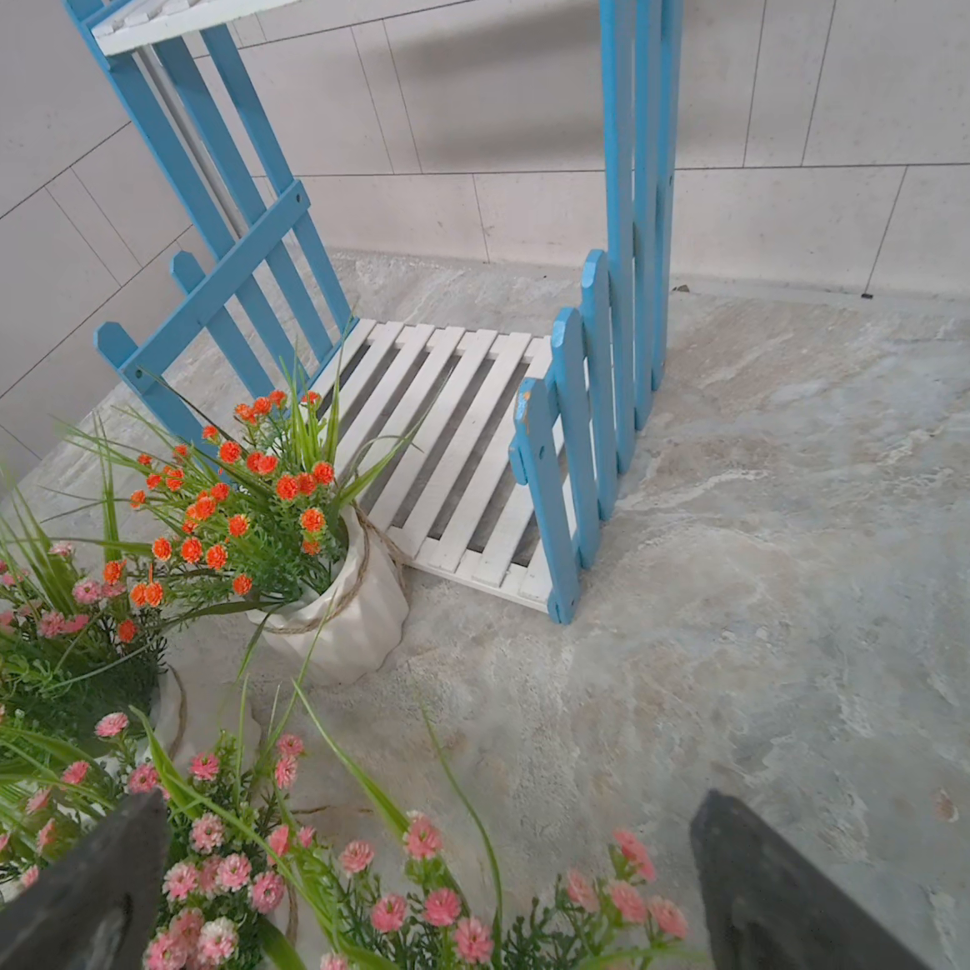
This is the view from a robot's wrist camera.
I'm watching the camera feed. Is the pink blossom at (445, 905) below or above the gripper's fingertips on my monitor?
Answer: below
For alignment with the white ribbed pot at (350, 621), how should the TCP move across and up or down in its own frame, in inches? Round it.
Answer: left 2in; down 4in
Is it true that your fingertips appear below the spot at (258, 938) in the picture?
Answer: no
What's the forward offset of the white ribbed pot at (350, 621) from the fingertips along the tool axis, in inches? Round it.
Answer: 8in
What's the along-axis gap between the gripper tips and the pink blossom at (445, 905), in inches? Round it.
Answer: 1in
